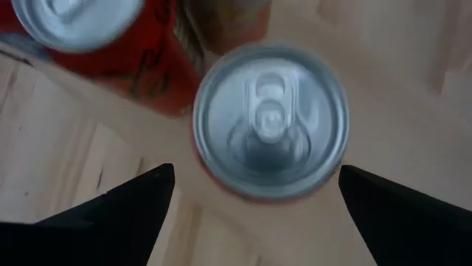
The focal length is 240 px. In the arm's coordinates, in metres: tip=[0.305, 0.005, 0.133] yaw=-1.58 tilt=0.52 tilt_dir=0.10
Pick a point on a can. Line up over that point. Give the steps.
Can: pixel (271, 111)
Where the gripper would land: (259, 176)
Gap right in the image ~ 0.005 m
Gap up in the image ~ 0.024 m
Image right, in the arm's axes = (cos(yaw), sin(yaw)) = (cos(-1.58), sin(-1.58)) = (-0.009, -1.000)
Image up, in the arm's axes = (-sin(yaw), cos(yaw)) = (1.000, -0.009)
Move = gap right * image right + gap up * image up = 0.005 * (-0.009, -1.000) + 0.024 * (1.000, -0.009) = (0.024, -0.005) m
Goal = tip + move = (0.305, 0.005) + (0.024, -0.005) = (0.329, 0.000) m
Distance to move = sqrt(0.024**2 + (-0.005)**2) = 0.025 m
Already lined up (within 0.02 m)? 0.025 >= 0.02, so no
